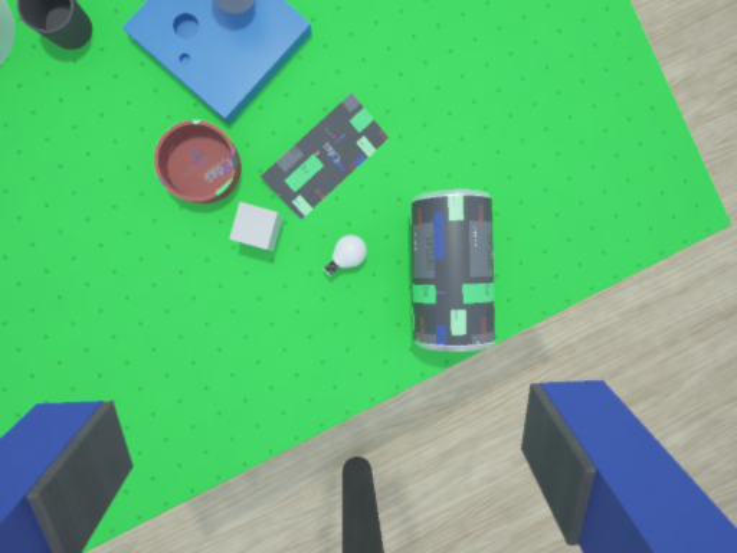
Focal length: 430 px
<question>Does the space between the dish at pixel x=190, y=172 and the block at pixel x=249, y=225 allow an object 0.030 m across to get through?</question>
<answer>No</answer>
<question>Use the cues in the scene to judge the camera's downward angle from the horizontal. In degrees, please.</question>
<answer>About 86 deg</answer>
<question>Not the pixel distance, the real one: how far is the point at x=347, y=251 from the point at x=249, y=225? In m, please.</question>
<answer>About 0.081 m</answer>
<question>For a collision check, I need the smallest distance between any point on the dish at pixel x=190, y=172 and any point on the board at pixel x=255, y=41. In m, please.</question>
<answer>About 0.010 m</answer>
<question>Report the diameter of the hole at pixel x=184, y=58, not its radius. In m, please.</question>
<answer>About 0.009 m</answer>
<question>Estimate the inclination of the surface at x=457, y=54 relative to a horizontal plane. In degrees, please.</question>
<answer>About 0 deg</answer>
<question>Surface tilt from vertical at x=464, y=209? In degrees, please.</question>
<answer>About 87 deg</answer>
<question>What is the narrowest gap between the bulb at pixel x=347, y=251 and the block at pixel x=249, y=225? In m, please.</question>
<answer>About 0.045 m</answer>
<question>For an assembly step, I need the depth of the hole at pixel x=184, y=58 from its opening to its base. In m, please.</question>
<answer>About 0.006 m</answer>
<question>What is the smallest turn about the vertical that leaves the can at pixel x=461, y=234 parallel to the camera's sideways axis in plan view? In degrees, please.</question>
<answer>About 89 deg</answer>
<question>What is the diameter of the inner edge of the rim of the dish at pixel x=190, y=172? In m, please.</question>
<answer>About 0.060 m</answer>
